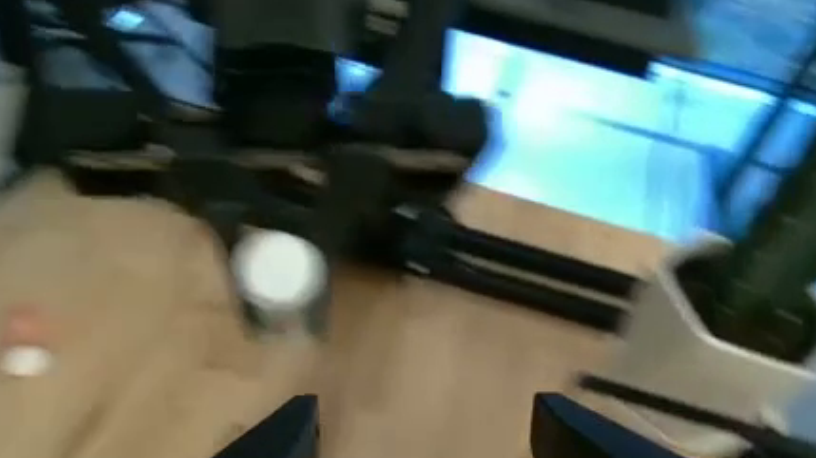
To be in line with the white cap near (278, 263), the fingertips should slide 0.043 m left.
